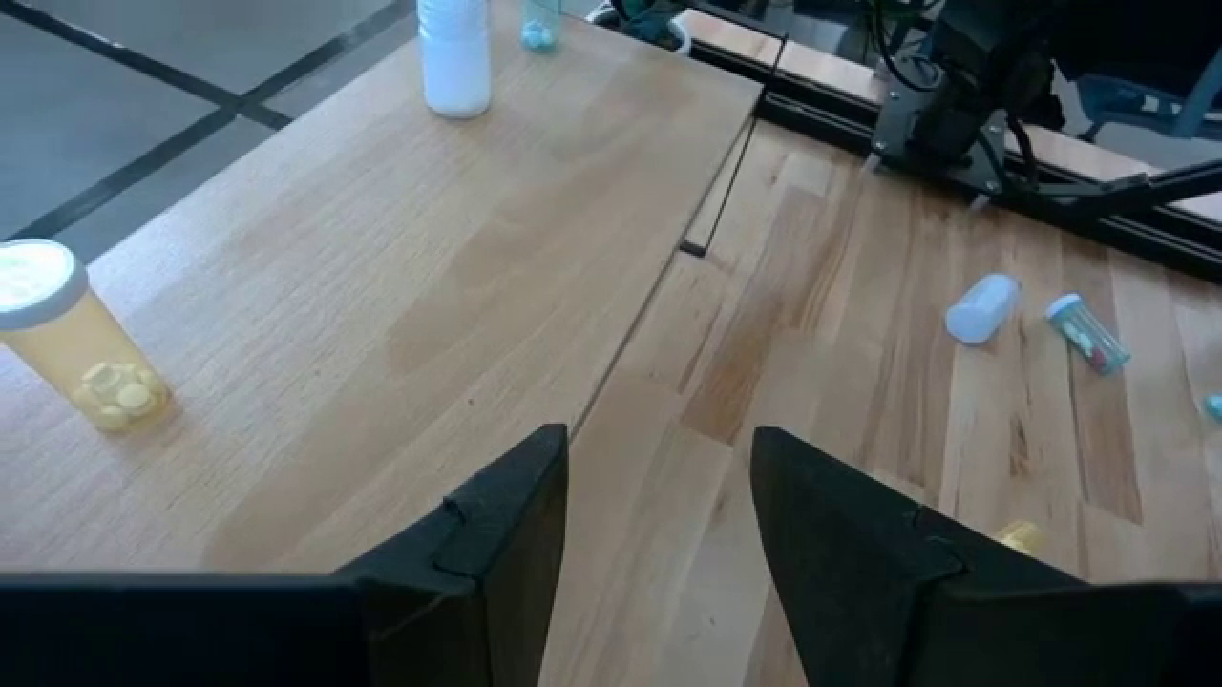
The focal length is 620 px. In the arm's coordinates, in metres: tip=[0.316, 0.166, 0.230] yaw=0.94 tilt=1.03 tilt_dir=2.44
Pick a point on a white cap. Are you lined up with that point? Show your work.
White cap: pixel (44, 277)
Where the gripper would land if lowered straight down: (611, 611)
Offset right in the image ~ -0.152 m
Offset up in the image ~ 0.057 m
Image right, in the arm's axes = (cos(yaw), sin(yaw)) = (cos(0.94), sin(0.94)) = (0.590, 0.808)
Image up, in the arm's axes = (-sin(yaw), cos(yaw)) = (-0.808, 0.590)
Move = offset right * image right + offset up * image up = -0.152 * (0.590, 0.808) + 0.057 * (-0.808, 0.590) = (-0.136, -0.089) m
Goal = tip + move = (0.316, 0.166) + (-0.136, -0.089) = (0.180, 0.077) m
Length of the move = sqrt((-0.136)**2 + (-0.089)**2) = 0.163 m
Lined up (within 0.02 m)? 0.163 >= 0.02, so no
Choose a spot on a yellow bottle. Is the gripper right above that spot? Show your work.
Yellow bottle: pixel (62, 331)
Where the gripper would land if lowered straight down: (611, 611)
Offset right in the image ~ -0.151 m
Offset up in the image ~ 0.051 m
Image right, in the arm's axes = (cos(yaw), sin(yaw)) = (cos(0.94), sin(0.94)) = (0.590, 0.808)
Image up, in the arm's axes = (-sin(yaw), cos(yaw)) = (-0.808, 0.590)
Move = offset right * image right + offset up * image up = -0.151 * (0.590, 0.808) + 0.051 * (-0.808, 0.590) = (-0.130, -0.092) m
Goal = tip + move = (0.316, 0.166) + (-0.130, -0.092) = (0.186, 0.074) m
Length of the move = sqrt((-0.130)**2 + (-0.092)**2) = 0.159 m
Lined up (within 0.02 m)? 0.159 >= 0.02, so no
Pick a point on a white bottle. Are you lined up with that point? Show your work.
White bottle: pixel (455, 56)
Where the gripper would land if lowered straight down: (611, 611)
Offset right in the image ~ -0.077 m
Offset up in the image ~ 0.221 m
Image right, in the arm's axes = (cos(yaw), sin(yaw)) = (cos(0.94), sin(0.94)) = (0.590, 0.808)
Image up, in the arm's axes = (-sin(yaw), cos(yaw)) = (-0.808, 0.590)
Move = offset right * image right + offset up * image up = -0.077 * (0.590, 0.808) + 0.221 * (-0.808, 0.590) = (-0.224, 0.068) m
Goal = tip + move = (0.316, 0.166) + (-0.224, 0.068) = (0.092, 0.234) m
Length of the move = sqrt((-0.224)**2 + 0.068**2) = 0.234 m
Lined up (within 0.02 m)? 0.234 >= 0.02, so no
